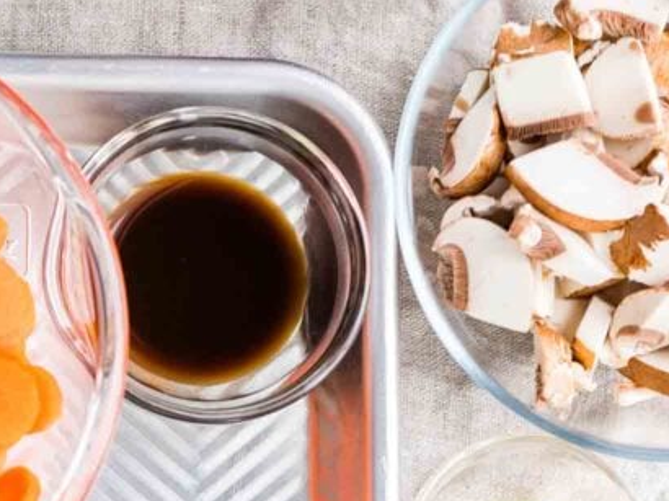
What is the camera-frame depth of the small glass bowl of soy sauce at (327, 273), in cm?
73.0
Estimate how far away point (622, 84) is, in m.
0.70
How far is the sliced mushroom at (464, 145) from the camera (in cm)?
70.9
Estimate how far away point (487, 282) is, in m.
0.71
